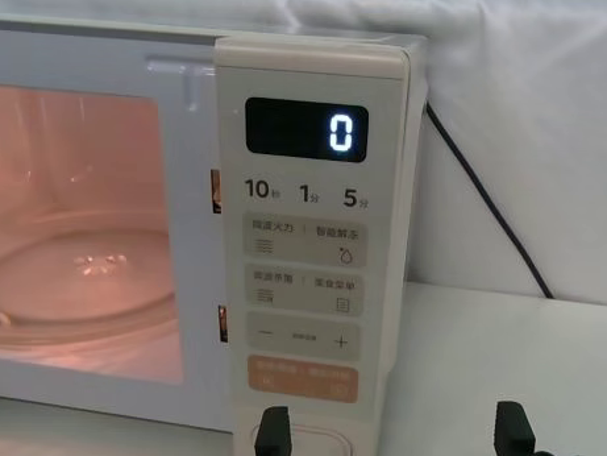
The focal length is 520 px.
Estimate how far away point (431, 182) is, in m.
0.542
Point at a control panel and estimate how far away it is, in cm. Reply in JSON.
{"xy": [310, 258], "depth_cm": 24.9}
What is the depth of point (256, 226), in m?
0.245
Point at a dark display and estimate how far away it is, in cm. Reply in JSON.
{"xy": [307, 131], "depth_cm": 22.4}
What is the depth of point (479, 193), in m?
0.538
